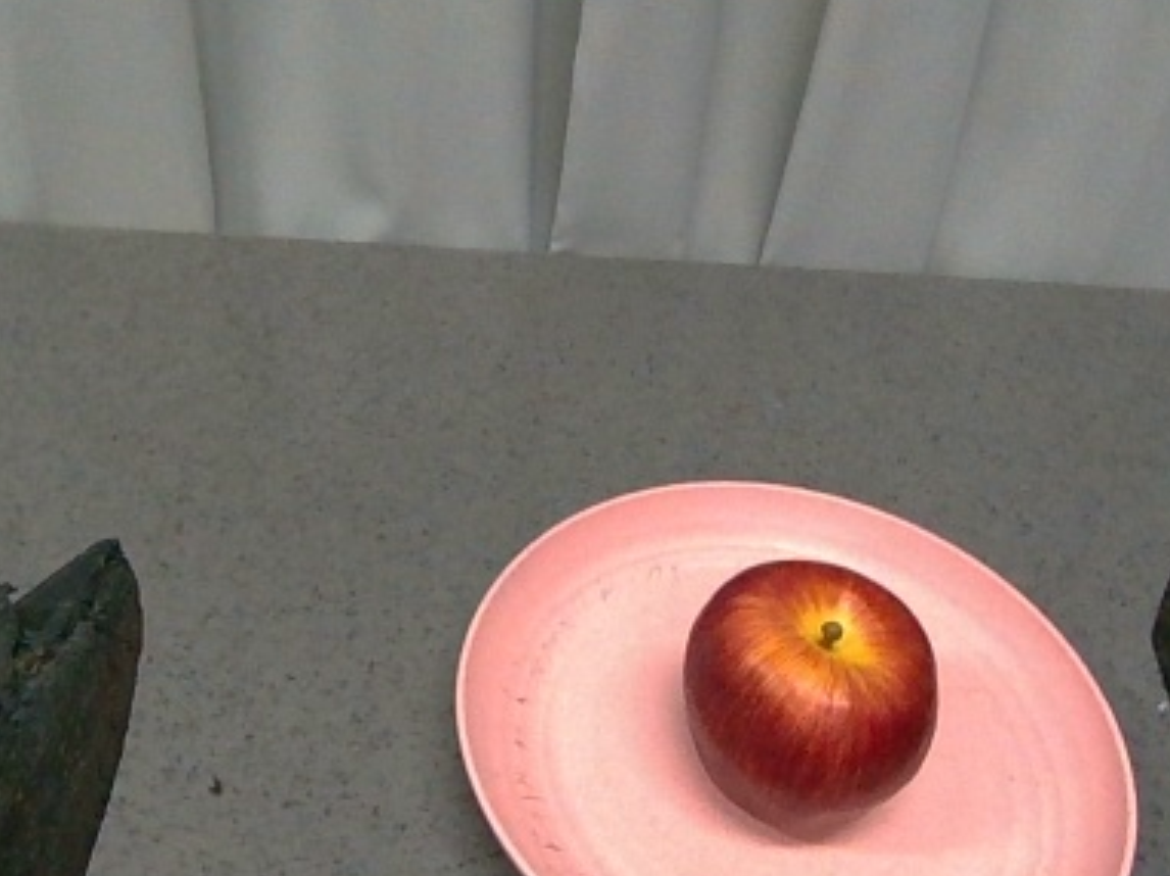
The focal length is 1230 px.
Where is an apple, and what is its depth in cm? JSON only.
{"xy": [810, 690], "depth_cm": 36.5}
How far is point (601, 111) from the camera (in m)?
0.674
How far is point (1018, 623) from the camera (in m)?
0.457
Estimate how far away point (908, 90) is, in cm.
65.9
